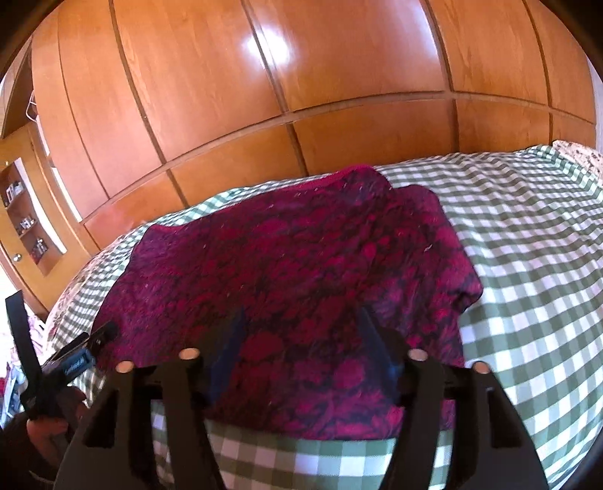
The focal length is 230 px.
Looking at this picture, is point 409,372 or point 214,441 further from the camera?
point 214,441

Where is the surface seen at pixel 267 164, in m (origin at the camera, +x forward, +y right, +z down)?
(0.543, -0.085, -0.224)

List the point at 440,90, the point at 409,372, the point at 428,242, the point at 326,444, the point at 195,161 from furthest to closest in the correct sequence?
the point at 195,161 > the point at 440,90 > the point at 428,242 > the point at 326,444 > the point at 409,372

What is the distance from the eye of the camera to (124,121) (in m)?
0.400

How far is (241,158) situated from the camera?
1.739 ft

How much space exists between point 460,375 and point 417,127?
21.50 inches

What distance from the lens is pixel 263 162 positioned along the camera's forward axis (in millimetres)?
538

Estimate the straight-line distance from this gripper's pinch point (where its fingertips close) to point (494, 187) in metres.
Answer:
0.349

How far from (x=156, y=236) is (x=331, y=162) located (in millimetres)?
413

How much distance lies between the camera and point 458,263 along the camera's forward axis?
0.147 meters

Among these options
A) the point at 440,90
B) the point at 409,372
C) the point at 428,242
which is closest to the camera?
the point at 409,372

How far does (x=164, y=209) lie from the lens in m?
0.576

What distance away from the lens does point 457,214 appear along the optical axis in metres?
0.235

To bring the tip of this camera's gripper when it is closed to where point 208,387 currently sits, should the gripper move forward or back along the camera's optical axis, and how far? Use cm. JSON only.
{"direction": "back", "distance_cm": 6.8}

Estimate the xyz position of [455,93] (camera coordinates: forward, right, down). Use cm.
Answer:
(35.0, 35.9, -37.5)

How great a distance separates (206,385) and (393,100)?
563mm

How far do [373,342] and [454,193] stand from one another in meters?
0.292

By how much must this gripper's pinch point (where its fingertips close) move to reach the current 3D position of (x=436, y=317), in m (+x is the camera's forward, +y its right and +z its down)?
(0.005, 0.091, 0.006)

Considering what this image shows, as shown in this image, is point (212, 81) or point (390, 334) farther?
point (212, 81)

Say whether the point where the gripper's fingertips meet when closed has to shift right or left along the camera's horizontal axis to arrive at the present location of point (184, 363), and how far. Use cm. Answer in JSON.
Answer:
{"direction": "left", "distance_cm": 4.2}

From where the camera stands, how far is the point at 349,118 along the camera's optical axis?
0.447m

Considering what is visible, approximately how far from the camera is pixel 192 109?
435 millimetres

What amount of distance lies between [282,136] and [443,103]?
1.306 ft

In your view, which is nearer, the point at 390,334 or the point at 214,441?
the point at 390,334

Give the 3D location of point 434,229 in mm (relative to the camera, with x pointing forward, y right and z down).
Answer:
(175, 114, -22)

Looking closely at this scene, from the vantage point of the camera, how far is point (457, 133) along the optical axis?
0.415 metres

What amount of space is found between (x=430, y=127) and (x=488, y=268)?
1.400 feet
